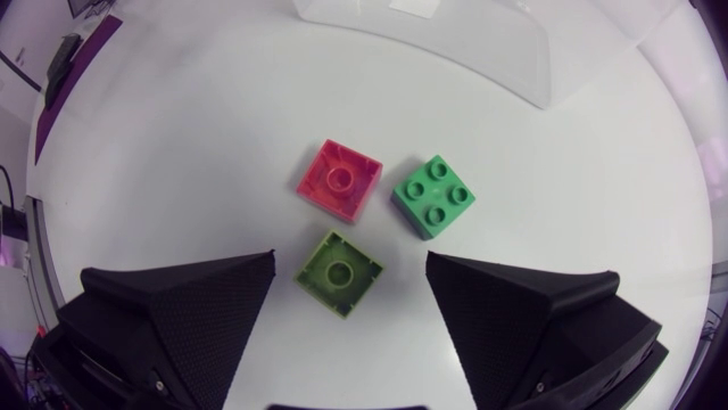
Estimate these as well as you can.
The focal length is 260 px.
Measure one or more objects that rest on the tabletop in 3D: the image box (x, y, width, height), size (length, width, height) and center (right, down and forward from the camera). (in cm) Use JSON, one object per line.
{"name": "red toy block", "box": [297, 140, 85, 83], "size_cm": [3.3, 3.2, 2.3], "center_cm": [-1.2, -1.1, 13.5]}

